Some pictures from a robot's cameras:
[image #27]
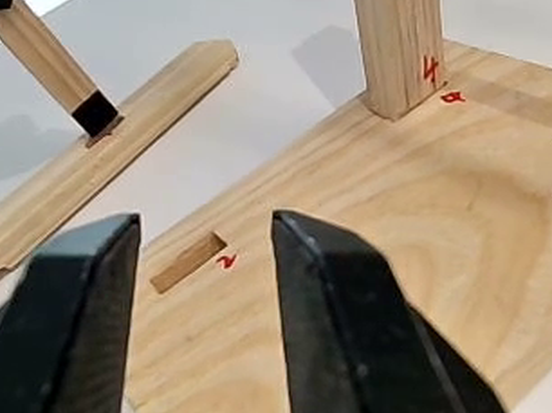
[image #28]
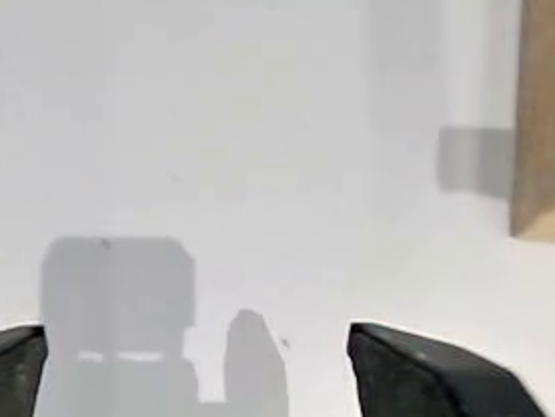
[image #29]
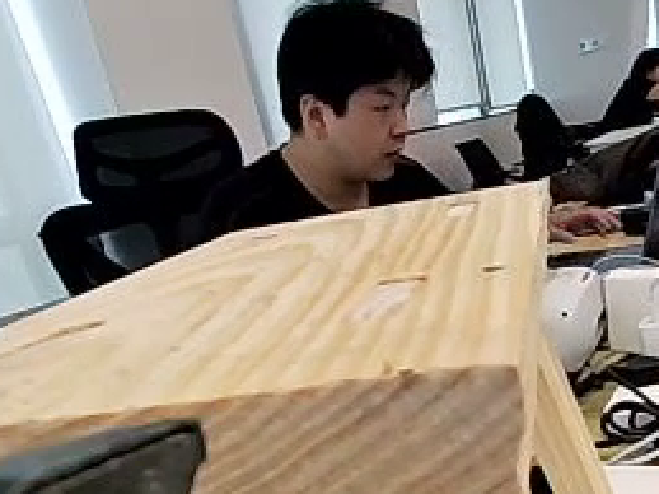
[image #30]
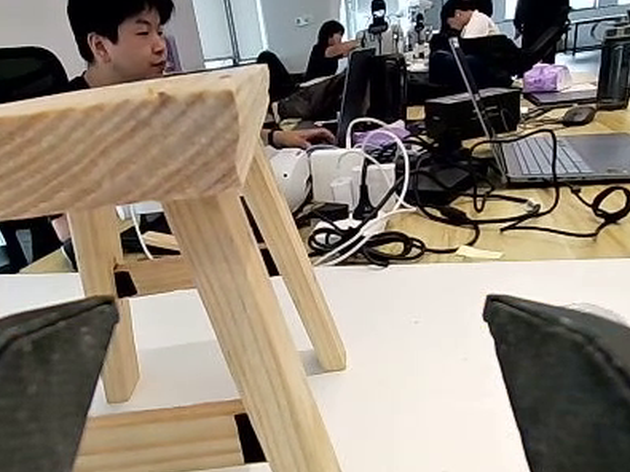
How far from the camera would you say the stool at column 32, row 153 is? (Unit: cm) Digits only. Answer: 11.5
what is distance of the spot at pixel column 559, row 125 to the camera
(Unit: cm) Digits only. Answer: 126.2
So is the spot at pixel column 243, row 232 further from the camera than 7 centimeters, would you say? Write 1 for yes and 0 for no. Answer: 1
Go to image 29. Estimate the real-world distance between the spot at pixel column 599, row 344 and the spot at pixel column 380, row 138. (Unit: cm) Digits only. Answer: 60.1
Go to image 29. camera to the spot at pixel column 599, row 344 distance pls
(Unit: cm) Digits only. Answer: 68.9
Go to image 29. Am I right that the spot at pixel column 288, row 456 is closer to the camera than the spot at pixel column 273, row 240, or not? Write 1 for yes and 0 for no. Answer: 1
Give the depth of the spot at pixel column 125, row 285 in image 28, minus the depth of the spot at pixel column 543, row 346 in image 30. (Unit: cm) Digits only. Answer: 9.4
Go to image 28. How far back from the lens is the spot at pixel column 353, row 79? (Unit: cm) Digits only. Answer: 20.5
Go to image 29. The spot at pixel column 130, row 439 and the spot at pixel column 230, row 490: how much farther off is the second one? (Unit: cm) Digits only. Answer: 3.3
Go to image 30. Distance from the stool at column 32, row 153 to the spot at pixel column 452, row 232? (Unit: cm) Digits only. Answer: 59.9
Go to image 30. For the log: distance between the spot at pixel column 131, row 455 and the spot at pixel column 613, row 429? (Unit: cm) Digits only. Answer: 16.6
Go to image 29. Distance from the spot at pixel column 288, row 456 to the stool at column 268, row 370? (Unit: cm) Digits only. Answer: 1.6
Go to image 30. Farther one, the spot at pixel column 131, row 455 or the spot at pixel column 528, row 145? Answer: spot at pixel column 528, row 145
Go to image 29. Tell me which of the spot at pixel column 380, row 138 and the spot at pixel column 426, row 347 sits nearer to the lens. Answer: spot at pixel column 426, row 347
